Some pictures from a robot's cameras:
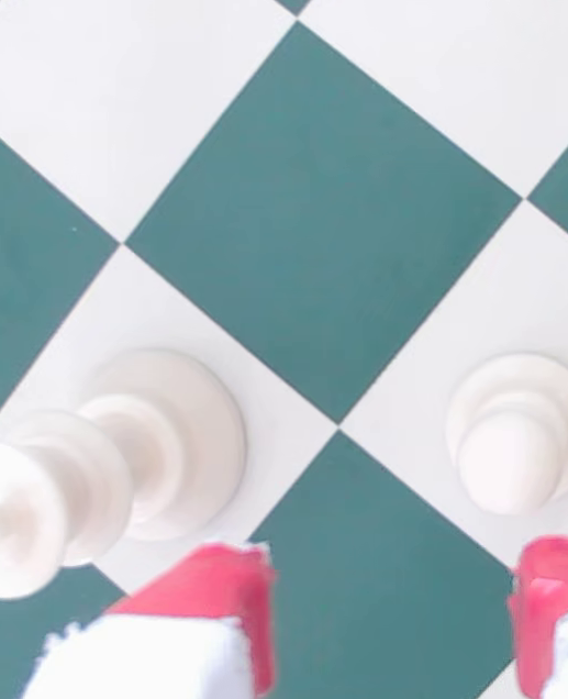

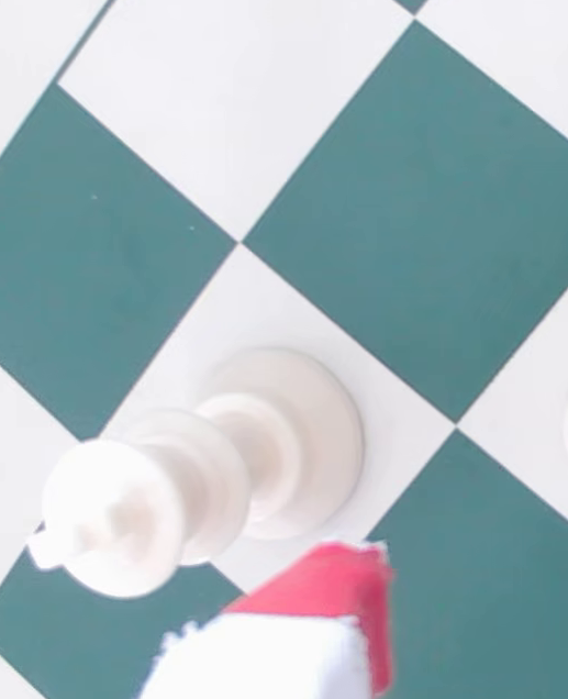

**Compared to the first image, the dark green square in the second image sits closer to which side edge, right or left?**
right

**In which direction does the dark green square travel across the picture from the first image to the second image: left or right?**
right

